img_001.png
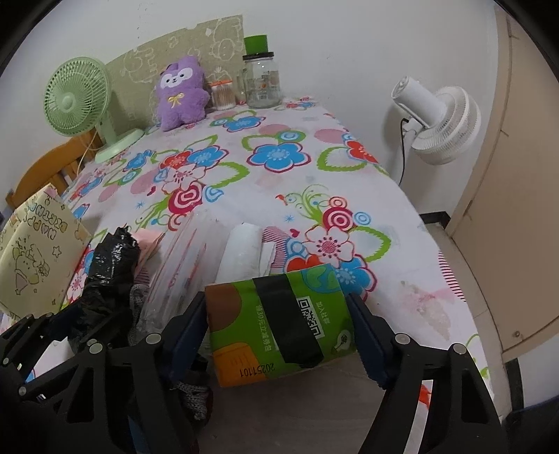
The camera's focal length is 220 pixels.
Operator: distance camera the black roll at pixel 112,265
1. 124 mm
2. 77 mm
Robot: 1
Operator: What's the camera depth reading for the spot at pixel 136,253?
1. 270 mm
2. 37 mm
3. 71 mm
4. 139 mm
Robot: 4
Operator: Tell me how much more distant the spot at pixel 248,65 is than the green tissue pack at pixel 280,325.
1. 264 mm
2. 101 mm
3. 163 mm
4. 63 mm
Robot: 1
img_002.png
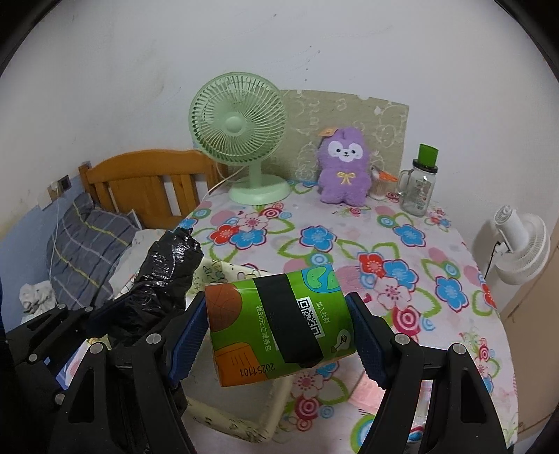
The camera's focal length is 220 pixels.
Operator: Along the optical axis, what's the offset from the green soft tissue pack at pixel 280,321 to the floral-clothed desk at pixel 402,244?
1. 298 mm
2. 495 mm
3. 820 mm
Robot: 1
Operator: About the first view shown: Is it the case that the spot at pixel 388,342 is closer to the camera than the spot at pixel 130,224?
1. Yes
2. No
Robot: 1
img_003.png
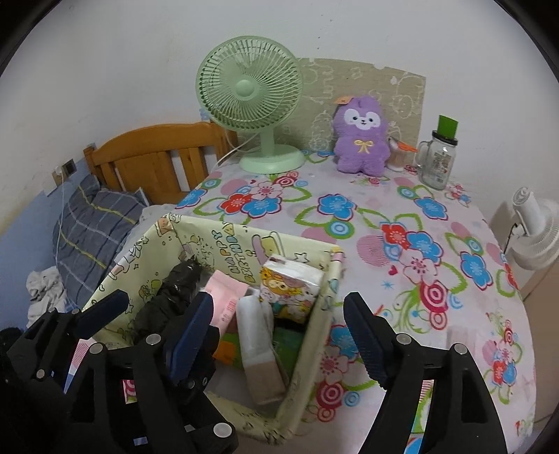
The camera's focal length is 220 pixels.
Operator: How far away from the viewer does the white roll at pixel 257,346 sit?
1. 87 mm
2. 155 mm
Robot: 2
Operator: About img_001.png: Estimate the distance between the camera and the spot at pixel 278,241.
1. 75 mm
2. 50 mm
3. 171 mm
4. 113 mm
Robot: 3
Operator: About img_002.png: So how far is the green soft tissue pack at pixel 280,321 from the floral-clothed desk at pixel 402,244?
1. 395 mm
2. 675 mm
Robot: 1
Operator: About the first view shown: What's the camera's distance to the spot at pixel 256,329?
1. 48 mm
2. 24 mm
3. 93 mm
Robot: 3
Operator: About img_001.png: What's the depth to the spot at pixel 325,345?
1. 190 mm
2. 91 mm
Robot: 2
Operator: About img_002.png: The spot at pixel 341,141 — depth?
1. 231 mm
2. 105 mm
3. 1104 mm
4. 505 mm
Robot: 4
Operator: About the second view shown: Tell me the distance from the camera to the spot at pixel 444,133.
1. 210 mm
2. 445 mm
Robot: 2
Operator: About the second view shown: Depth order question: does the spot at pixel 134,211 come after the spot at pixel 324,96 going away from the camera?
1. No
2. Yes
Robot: 2
